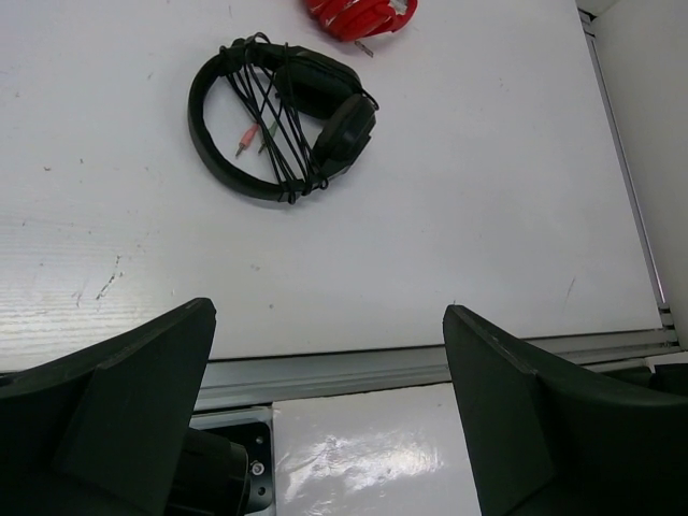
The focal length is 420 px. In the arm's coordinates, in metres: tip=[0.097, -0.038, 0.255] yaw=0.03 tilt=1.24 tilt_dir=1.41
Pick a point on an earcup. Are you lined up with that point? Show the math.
Earcup: at (345, 134)
Going straight down, the gripper lands at: (201, 358)
Error right in the image ≈ 0.102 m
Error up in the image ≈ 0.214 m
Image right, in the arm's axes = (cos(yaw), sin(yaw)) = (cos(0.03), sin(0.03)) = (1.000, 0.030)
Image up, in the arm's axes = (-sin(yaw), cos(yaw)) = (-0.030, 1.000)
Move = error right · image right + error up · image up = 0.102 · (1.000, 0.030) + 0.214 · (-0.030, 1.000) = (0.096, 0.217) m
Target = tip + move = (0.097, -0.038) + (0.096, 0.217) = (0.193, 0.179) m
Length of the move = √(0.096² + 0.217²) = 0.237 m
Lined up (within 0.02 m)? 0.237 ≥ 0.02, so no
